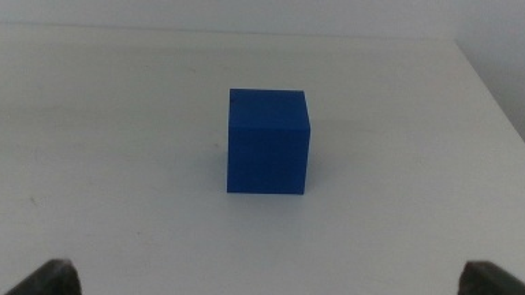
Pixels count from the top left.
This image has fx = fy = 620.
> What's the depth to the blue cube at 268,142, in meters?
~0.380 m
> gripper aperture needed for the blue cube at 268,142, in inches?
~2.0 in
